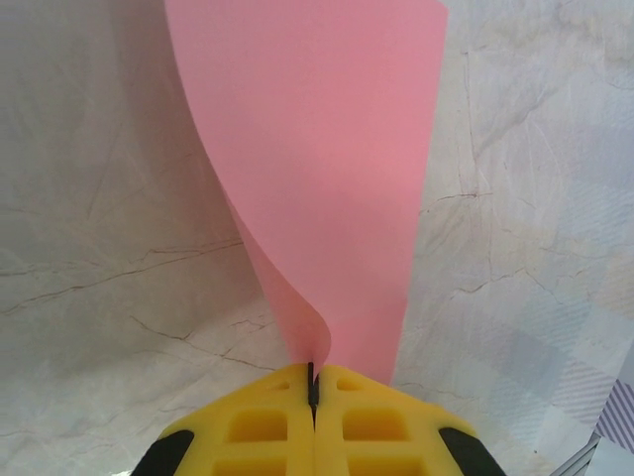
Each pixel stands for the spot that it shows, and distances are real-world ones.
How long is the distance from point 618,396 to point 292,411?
671mm

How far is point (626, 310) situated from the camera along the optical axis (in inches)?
16.29

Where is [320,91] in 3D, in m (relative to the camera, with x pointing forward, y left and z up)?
(0.107, -0.003, 0.041)

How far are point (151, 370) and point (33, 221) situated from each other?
0.155 ft

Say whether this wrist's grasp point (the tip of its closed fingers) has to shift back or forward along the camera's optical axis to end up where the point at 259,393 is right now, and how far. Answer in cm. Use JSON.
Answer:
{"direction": "back", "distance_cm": 1.8}

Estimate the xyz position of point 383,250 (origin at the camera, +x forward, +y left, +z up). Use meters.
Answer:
(0.143, -0.027, -0.004)

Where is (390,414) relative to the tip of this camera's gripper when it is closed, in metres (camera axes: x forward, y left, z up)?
(-0.023, -0.013, 0.004)

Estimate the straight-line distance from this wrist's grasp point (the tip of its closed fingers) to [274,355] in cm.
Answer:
3.6

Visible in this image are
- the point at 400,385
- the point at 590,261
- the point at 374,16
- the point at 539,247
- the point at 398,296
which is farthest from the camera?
the point at 590,261

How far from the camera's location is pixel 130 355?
9.7 cm

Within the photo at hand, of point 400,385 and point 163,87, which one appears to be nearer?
point 163,87

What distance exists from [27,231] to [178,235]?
0.030 metres

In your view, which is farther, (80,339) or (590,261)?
(590,261)

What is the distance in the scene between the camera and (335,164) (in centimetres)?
11.8

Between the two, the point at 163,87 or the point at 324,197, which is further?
the point at 324,197

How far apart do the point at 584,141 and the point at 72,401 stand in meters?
0.263

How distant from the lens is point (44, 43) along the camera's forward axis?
0.069 metres

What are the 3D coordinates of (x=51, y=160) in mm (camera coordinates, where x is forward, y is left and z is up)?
(75, 50, 15)

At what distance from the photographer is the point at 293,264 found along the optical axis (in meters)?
0.121

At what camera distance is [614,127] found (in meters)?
0.237

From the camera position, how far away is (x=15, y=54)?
0.067m

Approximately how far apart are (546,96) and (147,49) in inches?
6.87

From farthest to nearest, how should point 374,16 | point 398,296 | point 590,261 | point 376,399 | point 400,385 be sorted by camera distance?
point 590,261
point 400,385
point 398,296
point 374,16
point 376,399

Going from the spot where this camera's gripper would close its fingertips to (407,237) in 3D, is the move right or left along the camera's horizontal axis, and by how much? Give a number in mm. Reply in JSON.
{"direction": "right", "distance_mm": 36}

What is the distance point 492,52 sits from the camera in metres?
0.144

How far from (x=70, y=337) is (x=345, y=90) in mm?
95

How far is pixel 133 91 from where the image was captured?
0.079 meters
